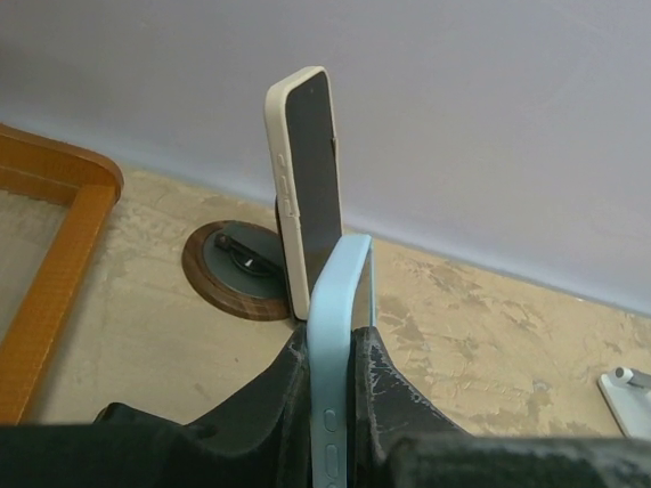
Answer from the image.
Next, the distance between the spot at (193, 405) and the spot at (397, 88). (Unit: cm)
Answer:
roughly 28.1 centimetres
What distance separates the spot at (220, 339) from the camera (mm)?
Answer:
roughly 301 millimetres
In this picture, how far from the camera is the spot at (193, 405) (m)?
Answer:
roughly 0.262 metres
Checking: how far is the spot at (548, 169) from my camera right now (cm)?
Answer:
roughly 46.1 centimetres
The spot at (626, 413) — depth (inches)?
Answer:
roughly 15.7 inches
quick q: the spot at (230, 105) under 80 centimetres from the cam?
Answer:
yes
